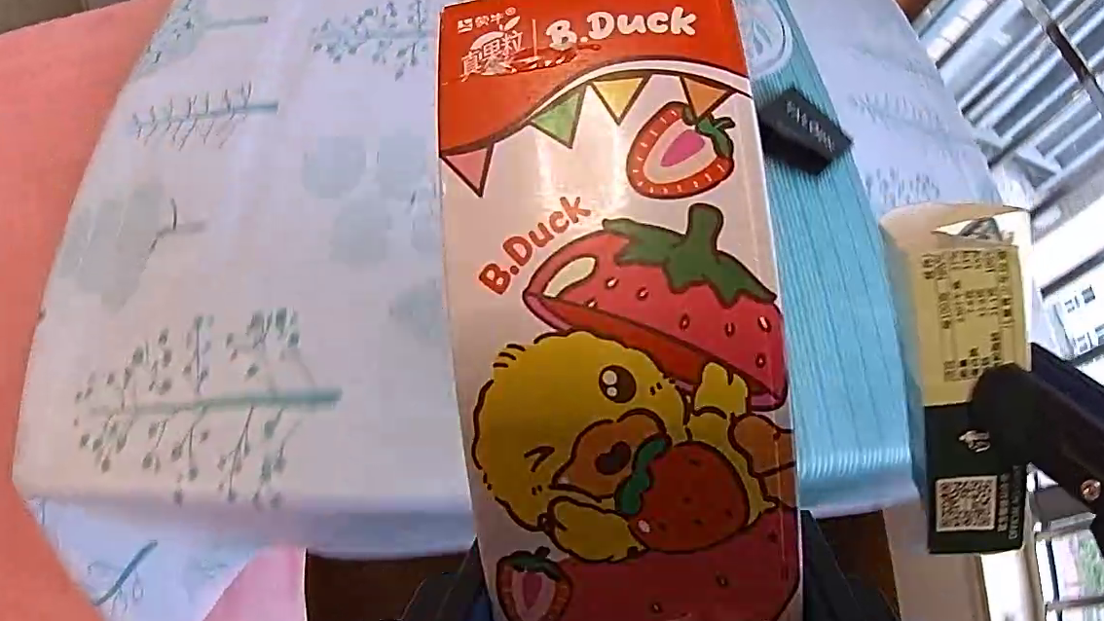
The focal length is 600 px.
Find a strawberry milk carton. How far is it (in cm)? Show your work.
Pixel: (614, 341)
Edge pixels: (455, 383), (785, 346)
Size in the image = sqrt((785 - 455)**2 + (383 - 346)**2) = 332 px
Actual size ~ 5.0 cm
Depth = focal length * actual size / size in the image = 600 * 5.0 / 332 = 9.0 cm
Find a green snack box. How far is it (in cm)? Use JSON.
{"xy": [964, 380], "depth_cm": 13.1}
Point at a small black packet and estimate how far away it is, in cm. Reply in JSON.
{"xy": [806, 129], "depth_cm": 35.4}
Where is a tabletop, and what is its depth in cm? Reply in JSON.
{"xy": [256, 262], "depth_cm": 22.0}
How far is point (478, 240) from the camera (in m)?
0.09
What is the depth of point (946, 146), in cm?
43.4
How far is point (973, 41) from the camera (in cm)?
81.9
